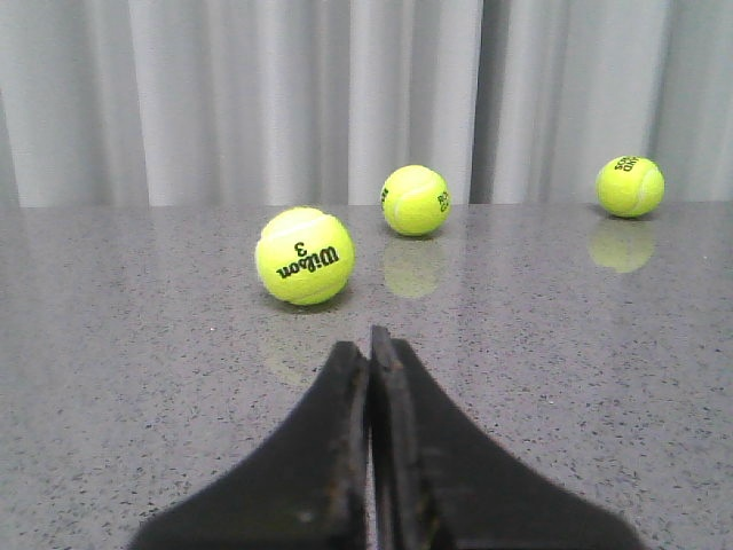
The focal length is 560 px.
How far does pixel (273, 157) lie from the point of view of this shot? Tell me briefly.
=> Along the camera's viewing axis, pixel (273, 157) is 64.1 cm out.
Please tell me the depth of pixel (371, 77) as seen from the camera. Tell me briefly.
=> The distance from the camera to pixel (371, 77) is 62.2 cm.
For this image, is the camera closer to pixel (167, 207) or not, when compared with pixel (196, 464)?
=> No
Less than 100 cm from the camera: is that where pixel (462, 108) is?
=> Yes
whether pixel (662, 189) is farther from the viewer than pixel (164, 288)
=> Yes
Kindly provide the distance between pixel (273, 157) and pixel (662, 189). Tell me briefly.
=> The direct distance between pixel (273, 157) and pixel (662, 189) works out to 42.2 cm.
